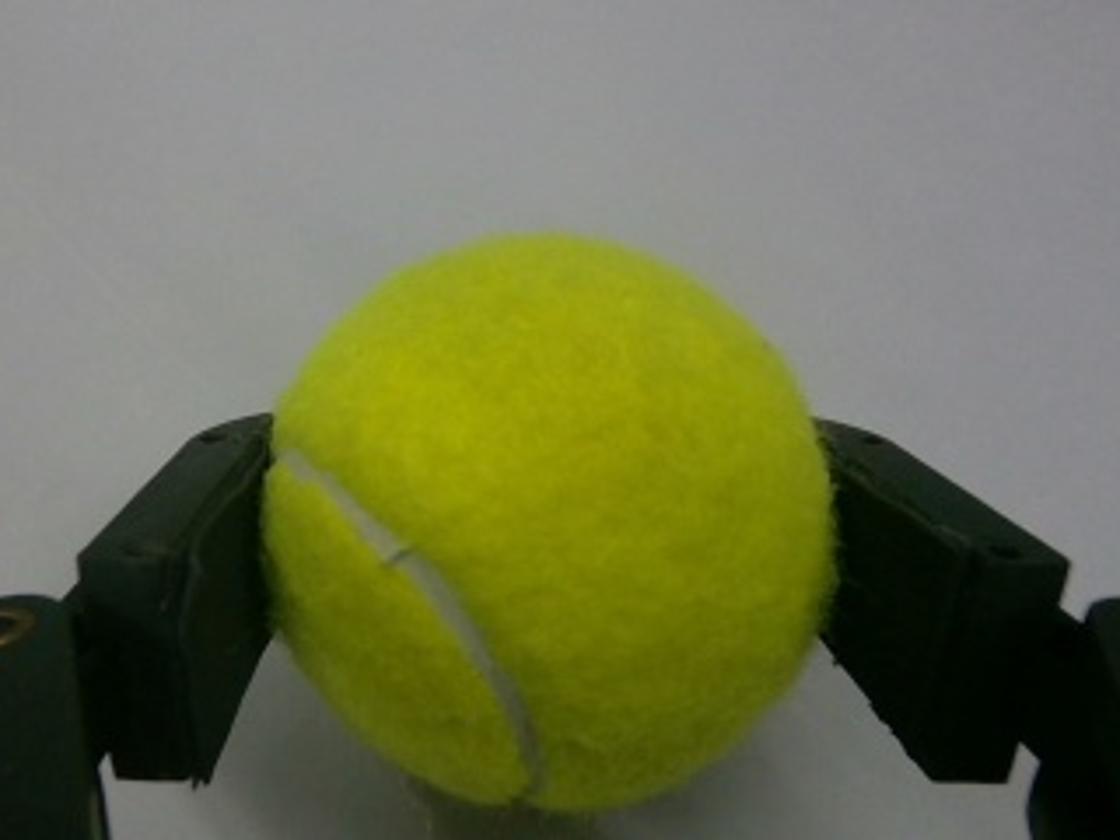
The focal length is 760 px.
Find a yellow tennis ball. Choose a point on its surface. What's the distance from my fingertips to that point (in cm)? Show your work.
Where the fingertips would meet: at (528, 463), depth ≈ 11.2 cm
Yellow tennis ball: at (547, 537), depth ≈ 6.6 cm
Forward = object depth - fingertip depth = 6.6 - 11.2 = -4.6 cm
Right of the fingertips ≈ -0.2 cm
Down from the fingertips ≈ 0.4 cm
Straight-line distance = √(forward² + right² + down²) = √((-4.6)² + (-0.2)² + 0.4²) = 4.6 cm
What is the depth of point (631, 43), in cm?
18.0
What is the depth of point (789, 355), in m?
0.143
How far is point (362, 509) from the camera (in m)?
0.071
